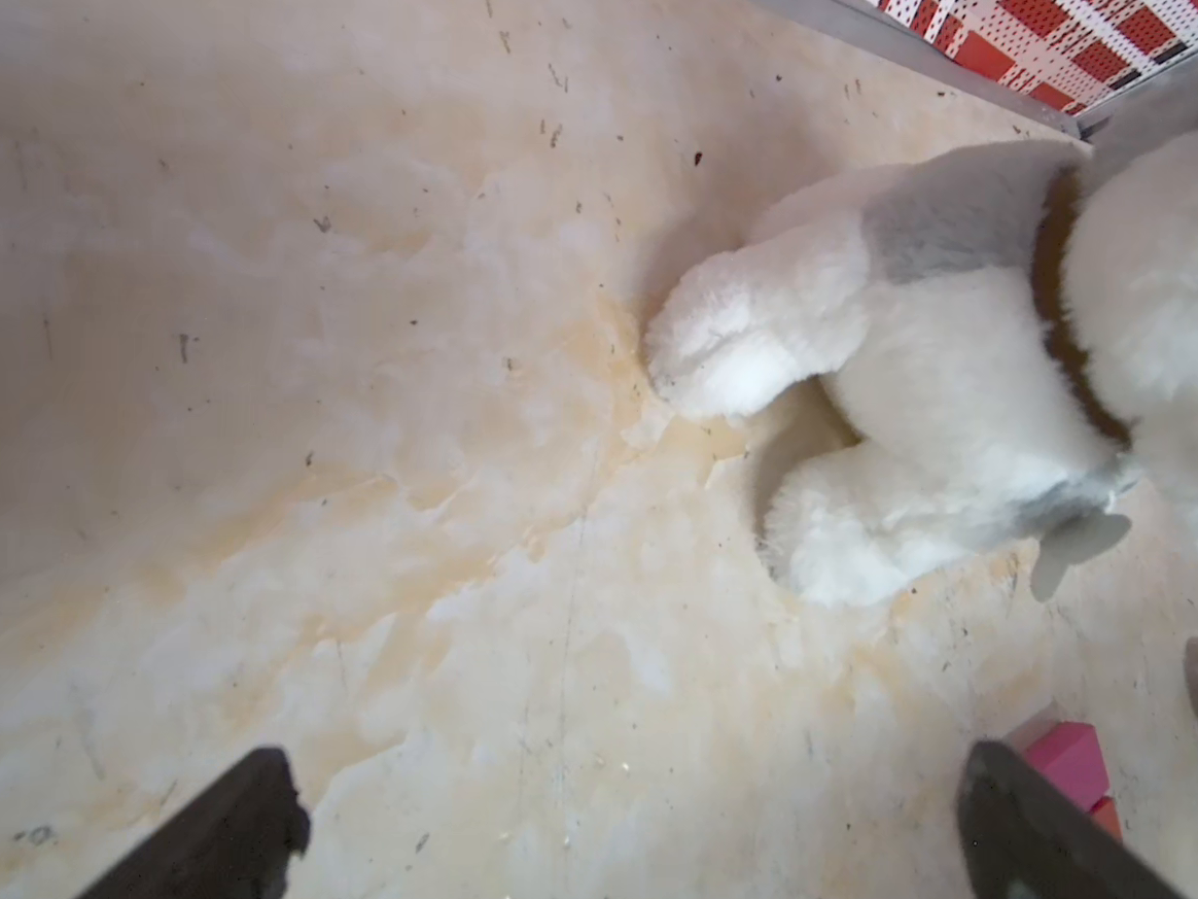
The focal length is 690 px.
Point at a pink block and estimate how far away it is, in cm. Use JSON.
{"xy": [1068, 758], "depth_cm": 31.8}
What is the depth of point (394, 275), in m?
0.20
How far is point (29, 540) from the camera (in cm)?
14.1
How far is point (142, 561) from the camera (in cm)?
15.1
